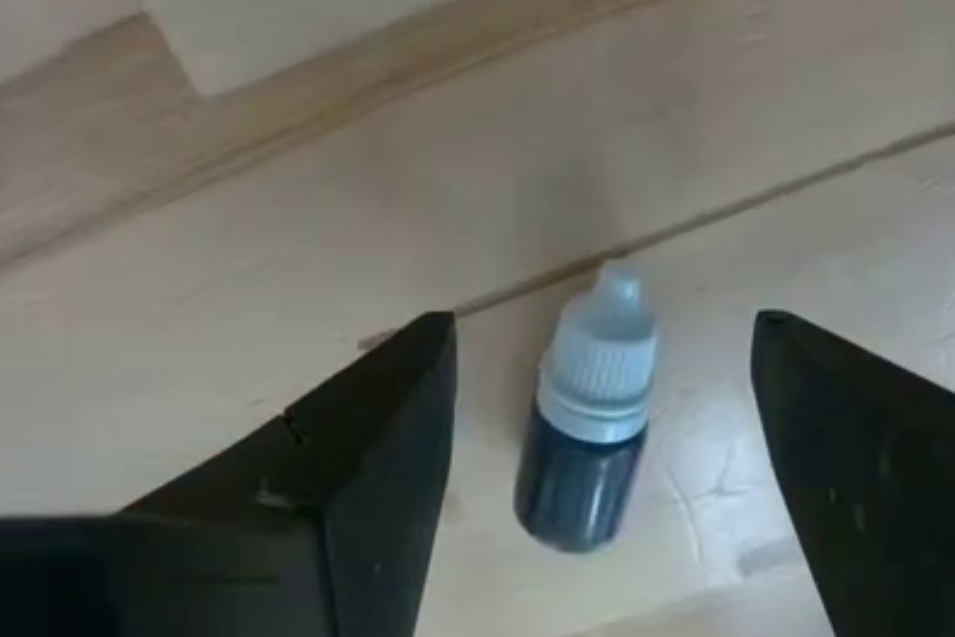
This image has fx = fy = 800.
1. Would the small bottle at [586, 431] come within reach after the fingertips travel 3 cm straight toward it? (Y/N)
Y
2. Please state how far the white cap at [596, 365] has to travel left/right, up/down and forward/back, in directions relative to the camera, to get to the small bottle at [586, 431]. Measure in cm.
0.1 cm to the left, 1.0 cm down, 0.2 cm forward
